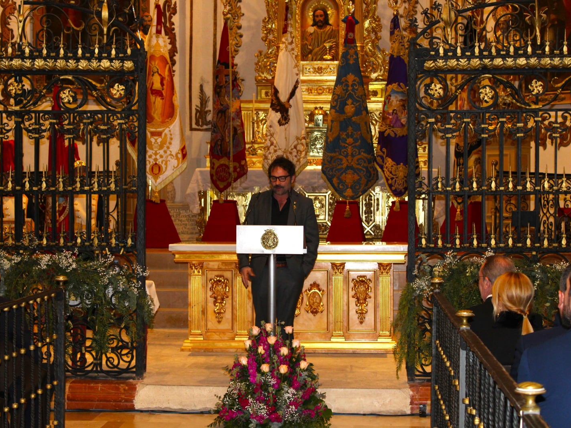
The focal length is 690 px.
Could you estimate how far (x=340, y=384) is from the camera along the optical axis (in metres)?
5.45

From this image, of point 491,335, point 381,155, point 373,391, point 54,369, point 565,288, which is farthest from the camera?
point 381,155

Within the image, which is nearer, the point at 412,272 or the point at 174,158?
the point at 412,272

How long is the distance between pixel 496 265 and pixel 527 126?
6.40 ft

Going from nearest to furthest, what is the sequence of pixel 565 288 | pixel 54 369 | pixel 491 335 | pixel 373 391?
pixel 565 288, pixel 491 335, pixel 54 369, pixel 373 391

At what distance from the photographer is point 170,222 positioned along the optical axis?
9969mm

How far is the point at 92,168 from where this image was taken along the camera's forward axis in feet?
40.2

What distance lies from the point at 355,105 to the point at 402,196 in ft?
3.93

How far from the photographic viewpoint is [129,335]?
548 centimetres

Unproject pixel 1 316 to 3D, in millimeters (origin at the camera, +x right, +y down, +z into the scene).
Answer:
(-1673, 607, 4059)

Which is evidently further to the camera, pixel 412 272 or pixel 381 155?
pixel 381 155

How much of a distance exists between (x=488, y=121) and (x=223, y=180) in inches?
184

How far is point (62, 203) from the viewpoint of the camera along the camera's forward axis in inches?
373

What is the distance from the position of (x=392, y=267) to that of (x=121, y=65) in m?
3.14

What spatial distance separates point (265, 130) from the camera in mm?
10789

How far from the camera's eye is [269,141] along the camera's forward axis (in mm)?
9180

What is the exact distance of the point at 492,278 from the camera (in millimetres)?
4004

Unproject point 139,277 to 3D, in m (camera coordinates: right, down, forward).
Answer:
(-1.18, 0.51, 5.56)

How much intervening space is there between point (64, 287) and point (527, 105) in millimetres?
3686

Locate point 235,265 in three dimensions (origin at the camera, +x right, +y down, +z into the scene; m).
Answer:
(-0.49, 0.50, 6.66)

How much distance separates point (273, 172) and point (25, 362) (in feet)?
6.92

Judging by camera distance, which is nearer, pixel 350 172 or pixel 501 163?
pixel 501 163

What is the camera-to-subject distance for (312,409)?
4.18 m
